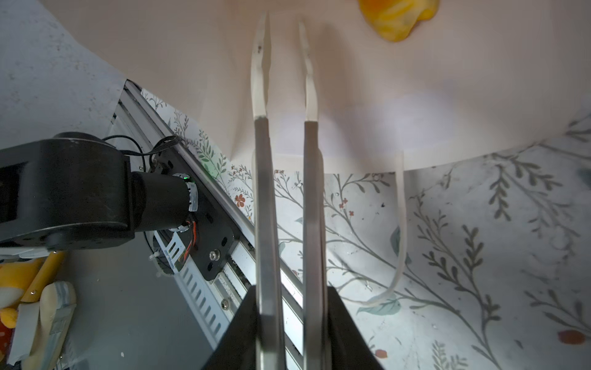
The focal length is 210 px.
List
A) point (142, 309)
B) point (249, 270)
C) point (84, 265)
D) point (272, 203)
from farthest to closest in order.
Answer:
1. point (84, 265)
2. point (142, 309)
3. point (249, 270)
4. point (272, 203)

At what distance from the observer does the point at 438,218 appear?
0.146 meters

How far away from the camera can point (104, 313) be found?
1.191 ft

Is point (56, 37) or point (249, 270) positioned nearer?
point (249, 270)

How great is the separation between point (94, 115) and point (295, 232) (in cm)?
48.1

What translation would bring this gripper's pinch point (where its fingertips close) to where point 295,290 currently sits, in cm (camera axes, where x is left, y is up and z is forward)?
(-0.3, -4.6, 9.8)

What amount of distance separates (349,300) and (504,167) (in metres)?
0.139

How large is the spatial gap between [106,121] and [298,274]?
1.638 ft

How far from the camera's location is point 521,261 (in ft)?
0.406

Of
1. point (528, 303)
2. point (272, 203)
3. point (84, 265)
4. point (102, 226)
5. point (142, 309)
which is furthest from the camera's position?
point (84, 265)

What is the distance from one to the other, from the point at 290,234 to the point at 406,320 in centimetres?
10.9

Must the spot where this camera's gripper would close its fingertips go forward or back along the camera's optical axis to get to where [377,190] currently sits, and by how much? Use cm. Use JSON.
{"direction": "forward", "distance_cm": 7.3}

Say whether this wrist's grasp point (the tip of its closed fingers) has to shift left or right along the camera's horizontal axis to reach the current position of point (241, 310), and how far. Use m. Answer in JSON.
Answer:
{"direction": "left", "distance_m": 0.018}

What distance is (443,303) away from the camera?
140 mm

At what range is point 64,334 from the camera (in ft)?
1.358

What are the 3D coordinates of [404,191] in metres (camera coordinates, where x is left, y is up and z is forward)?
(-0.084, -0.008, 0.157)

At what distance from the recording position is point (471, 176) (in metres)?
0.139

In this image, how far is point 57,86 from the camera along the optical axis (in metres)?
0.355

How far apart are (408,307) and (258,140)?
154 mm

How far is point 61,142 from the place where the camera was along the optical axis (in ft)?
0.521

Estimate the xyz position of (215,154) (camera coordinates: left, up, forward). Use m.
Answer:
(0.101, 0.031, 0.266)

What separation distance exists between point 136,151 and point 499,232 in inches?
18.78

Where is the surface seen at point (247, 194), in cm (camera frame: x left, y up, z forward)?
(5.3, -1.5, 23.5)

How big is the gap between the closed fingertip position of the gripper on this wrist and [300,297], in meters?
0.108

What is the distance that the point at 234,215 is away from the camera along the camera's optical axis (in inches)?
9.35

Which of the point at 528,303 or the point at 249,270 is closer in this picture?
the point at 528,303

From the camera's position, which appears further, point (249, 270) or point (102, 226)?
point (249, 270)
